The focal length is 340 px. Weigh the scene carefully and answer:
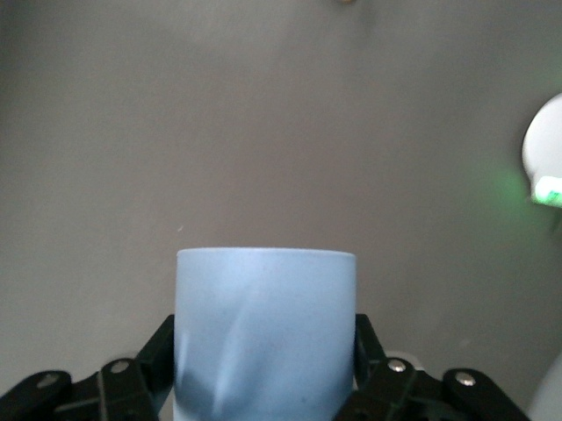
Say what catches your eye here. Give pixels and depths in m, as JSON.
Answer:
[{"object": "cup", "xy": [264, 332], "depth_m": 0.103}]

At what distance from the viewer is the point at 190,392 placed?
0.367 ft

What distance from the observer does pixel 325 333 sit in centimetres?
11.0

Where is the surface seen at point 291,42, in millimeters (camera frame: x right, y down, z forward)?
(12, -240, 479)

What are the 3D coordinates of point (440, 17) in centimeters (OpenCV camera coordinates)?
(22.3, -27.6, 47.8)

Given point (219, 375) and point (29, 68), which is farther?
point (29, 68)

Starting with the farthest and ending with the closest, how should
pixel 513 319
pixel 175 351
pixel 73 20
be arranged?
1. pixel 513 319
2. pixel 73 20
3. pixel 175 351

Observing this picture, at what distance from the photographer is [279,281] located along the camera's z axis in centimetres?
10.4

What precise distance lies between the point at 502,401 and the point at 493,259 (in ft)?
1.81

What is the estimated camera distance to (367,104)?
0.50 metres

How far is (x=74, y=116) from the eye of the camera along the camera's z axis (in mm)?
492

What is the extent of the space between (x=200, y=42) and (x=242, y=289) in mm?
467

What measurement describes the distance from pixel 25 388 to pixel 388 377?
4.31 inches

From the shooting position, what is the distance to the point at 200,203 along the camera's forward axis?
52.5cm

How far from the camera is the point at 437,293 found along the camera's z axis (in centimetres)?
57.0

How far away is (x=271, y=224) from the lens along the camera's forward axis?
0.54 metres

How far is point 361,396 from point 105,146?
0.52 meters

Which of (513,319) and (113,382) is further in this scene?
(513,319)
